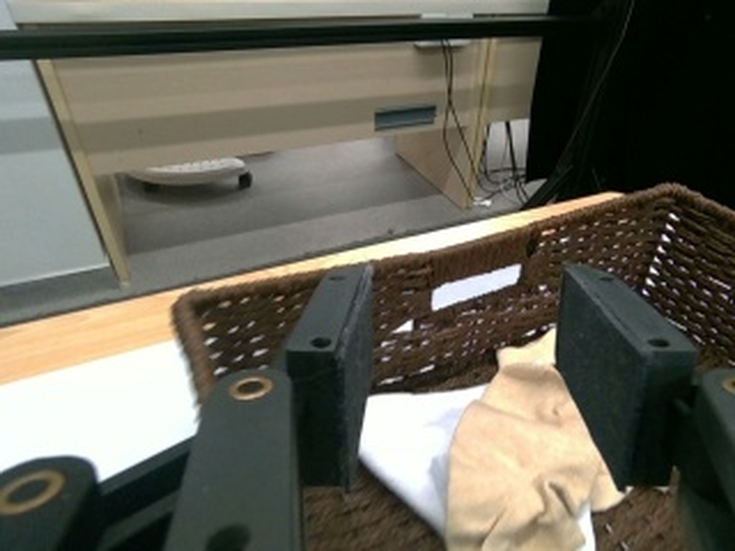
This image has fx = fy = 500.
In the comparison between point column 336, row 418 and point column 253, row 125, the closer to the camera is point column 336, row 418.
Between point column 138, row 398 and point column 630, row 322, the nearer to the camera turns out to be point column 630, row 322.
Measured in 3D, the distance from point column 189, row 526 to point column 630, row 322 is 7cm.
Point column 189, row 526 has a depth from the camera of 5cm.
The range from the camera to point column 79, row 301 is 140cm.
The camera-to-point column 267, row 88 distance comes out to 136cm.
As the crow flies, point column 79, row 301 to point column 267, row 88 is 76cm.
